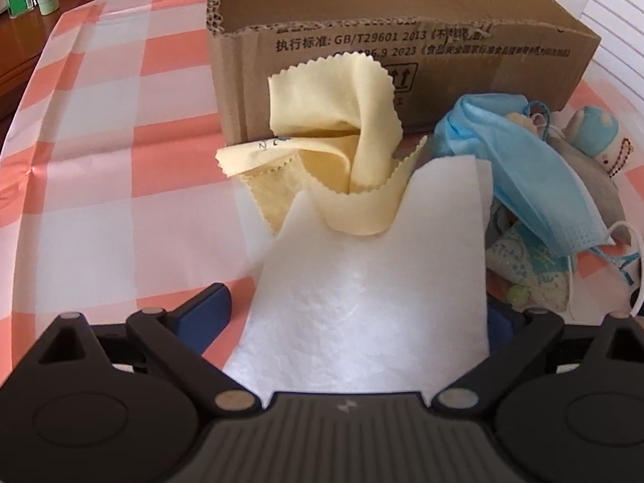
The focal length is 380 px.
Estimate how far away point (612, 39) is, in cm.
36.4
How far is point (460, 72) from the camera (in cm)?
19.3
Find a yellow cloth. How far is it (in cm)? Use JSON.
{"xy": [335, 123], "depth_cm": 16.5}
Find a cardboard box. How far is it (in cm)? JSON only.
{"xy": [451, 22], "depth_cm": 16.7}
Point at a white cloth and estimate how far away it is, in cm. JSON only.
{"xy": [320, 280], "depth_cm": 13.9}
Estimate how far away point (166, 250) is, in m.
0.161
